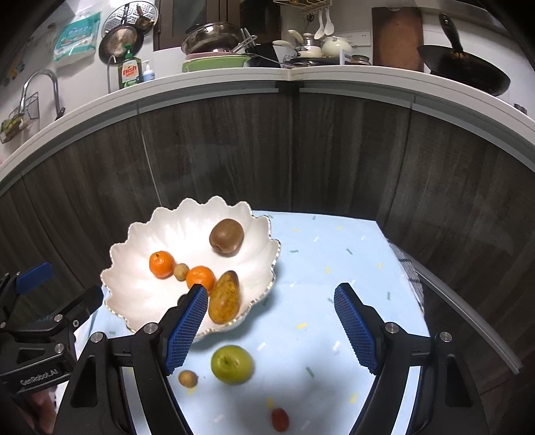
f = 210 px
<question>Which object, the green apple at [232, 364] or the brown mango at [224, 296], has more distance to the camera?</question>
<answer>The brown mango</answer>
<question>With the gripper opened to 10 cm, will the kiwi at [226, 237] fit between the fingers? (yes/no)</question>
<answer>Yes</answer>
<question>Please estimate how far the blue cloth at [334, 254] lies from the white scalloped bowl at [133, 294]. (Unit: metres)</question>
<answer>0.349 m</answer>
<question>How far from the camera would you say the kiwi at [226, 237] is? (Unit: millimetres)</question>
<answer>331 mm</answer>
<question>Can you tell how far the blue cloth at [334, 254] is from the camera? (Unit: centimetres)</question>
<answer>35.5 cm</answer>
